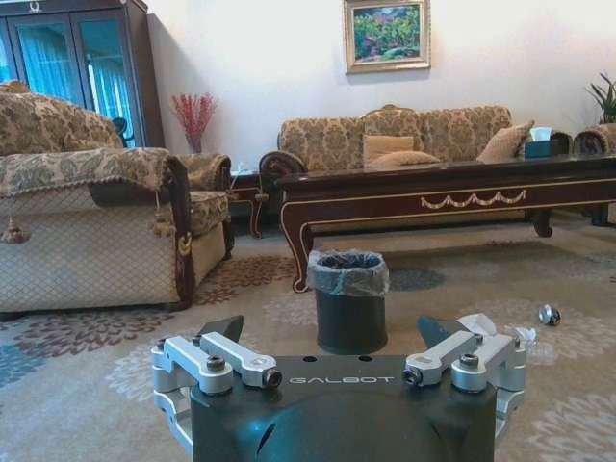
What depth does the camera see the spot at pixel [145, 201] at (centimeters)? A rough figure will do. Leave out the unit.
138
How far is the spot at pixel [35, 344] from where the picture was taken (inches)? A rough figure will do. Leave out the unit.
54
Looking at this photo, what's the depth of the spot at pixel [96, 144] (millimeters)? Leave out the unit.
1946
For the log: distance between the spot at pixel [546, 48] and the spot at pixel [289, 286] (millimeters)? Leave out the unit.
3467
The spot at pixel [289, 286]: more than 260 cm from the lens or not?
No.
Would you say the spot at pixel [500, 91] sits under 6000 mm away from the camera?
Yes.
